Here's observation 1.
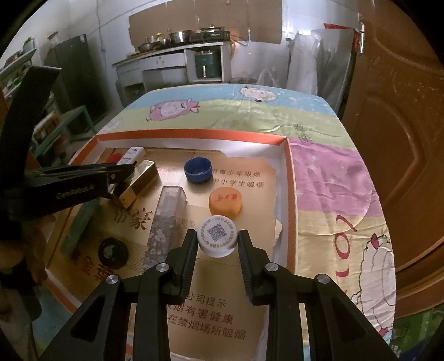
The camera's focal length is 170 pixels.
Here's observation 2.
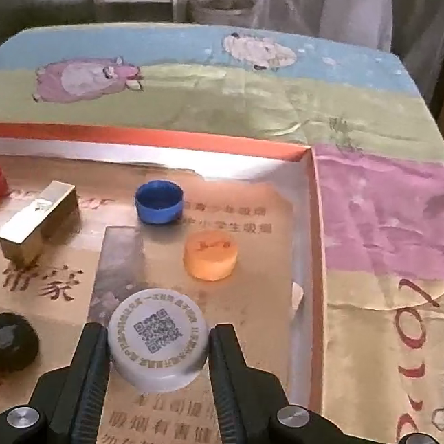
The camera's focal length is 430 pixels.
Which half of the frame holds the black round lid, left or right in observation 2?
Left.

